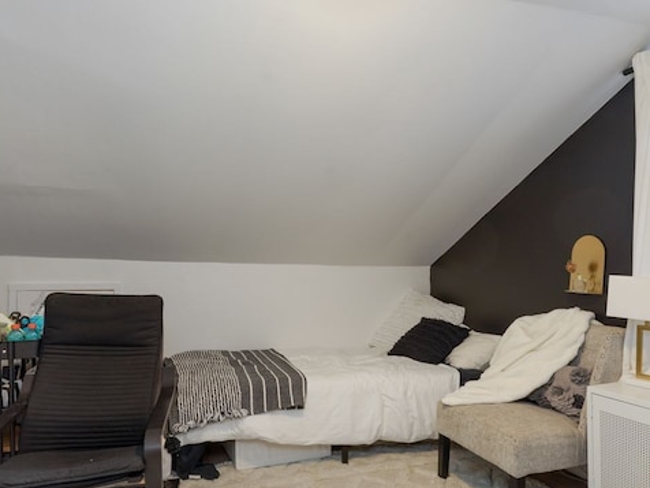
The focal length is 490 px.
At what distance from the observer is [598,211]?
302 centimetres

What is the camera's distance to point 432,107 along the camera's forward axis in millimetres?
2945

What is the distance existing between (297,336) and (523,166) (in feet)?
7.73

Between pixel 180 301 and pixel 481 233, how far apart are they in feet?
8.53

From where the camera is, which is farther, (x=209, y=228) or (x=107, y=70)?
(x=209, y=228)

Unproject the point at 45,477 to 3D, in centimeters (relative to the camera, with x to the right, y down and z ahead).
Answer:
(-113, 95, 195)

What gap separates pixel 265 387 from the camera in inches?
116

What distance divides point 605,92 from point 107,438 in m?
3.46

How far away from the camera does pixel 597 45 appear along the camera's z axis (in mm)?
2669

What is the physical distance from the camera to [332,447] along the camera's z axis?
10.7 feet

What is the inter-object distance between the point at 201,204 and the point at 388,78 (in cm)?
156

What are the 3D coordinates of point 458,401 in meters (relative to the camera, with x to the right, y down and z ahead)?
(0.77, 0.91, 2.77)

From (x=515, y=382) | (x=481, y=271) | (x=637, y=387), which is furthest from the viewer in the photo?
(x=481, y=271)

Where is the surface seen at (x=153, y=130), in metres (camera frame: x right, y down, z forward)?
(-0.98, -0.65, 2.83)

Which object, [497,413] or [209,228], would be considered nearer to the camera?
[497,413]

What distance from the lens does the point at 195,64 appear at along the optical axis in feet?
8.24

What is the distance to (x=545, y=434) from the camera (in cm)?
232

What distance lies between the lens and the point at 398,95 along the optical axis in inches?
112

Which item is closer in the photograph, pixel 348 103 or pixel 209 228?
pixel 348 103

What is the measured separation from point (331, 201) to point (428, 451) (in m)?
1.89

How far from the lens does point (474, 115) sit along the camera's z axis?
3.04 metres

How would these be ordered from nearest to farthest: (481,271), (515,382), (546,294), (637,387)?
(637,387) < (515,382) < (546,294) < (481,271)

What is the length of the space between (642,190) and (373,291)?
99.5 inches
